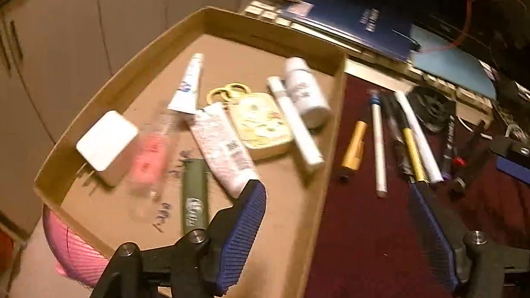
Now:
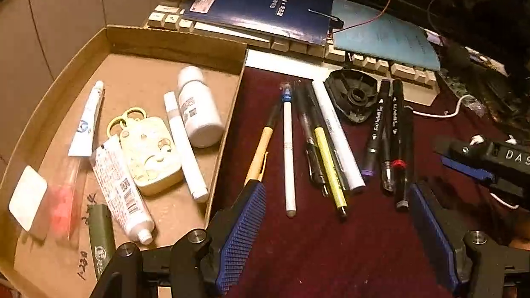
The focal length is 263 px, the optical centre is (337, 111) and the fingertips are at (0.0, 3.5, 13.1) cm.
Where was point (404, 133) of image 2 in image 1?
[470, 148]
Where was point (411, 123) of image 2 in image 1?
[475, 139]
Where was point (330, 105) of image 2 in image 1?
[412, 113]
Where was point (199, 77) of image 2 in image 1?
[306, 68]
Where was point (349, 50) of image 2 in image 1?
[424, 70]
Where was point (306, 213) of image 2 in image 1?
[392, 197]
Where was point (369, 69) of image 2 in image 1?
[440, 90]
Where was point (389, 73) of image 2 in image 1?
[454, 95]
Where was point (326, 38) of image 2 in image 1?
[406, 57]
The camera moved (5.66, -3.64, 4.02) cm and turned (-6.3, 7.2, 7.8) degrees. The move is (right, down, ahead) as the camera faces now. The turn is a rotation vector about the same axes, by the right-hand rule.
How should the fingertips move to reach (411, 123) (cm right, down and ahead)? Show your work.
Same point in image 1: (475, 139)
Lens distortion: large, but it has little effect on this depth
Without the rotation = (475, 139) rotated by (6.3, -7.2, -7.8) degrees = (436, 94)
Parallax in y = 94 - 123 = -29 px
Pixels from centre = 94 - 111 = -17 px
Depth = (focal length * move down - pixels from centre * move ahead) / parallax = (263 * (-3.64) - (-17) * 4.02) / (-29) = (-957.32 - (-68.34)) / (-29) = -888.98 / (-29) = 30.7 cm
Right of the camera ≈ 9.0 cm
Down from the camera ≈ 1.5 cm
Offset = (right, down, depth) - fingertips = (9.0, 1.5, 30.7) - (0.0, 3.5, 13.1) = (9.0, -2.0, 17.6) cm
Between the fingers? no
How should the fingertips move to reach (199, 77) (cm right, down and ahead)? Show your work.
Same point in image 1: (306, 68)
Lens distortion: too large to triangulate
Depth ≈ 22.4 cm
Right of the camera ≈ -13.1 cm
Down from the camera ≈ -3.2 cm
Offset = (right, down, depth) - fingertips = (-13.1, -3.2, 22.4) - (0.0, 3.5, 13.1) = (-13.1, -6.7, 9.3) cm
Between the fingers? no
